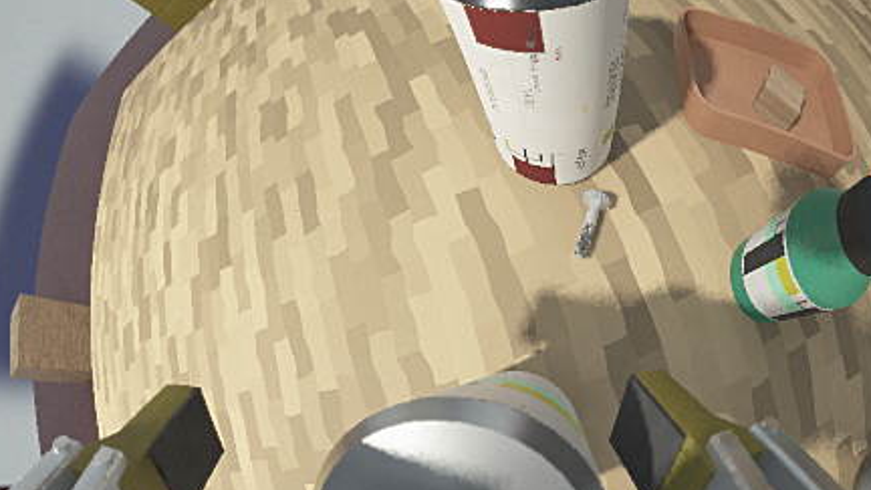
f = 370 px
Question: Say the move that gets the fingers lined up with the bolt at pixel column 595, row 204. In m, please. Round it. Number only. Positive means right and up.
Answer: (+0.09, +0.04)

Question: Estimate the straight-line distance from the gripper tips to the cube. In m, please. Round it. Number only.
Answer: 0.25

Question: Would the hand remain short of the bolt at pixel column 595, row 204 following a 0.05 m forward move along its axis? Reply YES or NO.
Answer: YES.

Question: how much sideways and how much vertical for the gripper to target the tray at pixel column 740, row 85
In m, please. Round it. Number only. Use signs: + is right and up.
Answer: (+0.20, +0.13)

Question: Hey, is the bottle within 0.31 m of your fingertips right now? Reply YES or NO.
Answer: YES.

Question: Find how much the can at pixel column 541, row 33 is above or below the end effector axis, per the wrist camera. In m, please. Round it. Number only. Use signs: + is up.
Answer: +0.10

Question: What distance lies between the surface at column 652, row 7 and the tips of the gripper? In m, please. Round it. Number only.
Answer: 0.30

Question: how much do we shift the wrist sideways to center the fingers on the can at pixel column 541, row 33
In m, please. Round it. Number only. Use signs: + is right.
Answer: +0.03

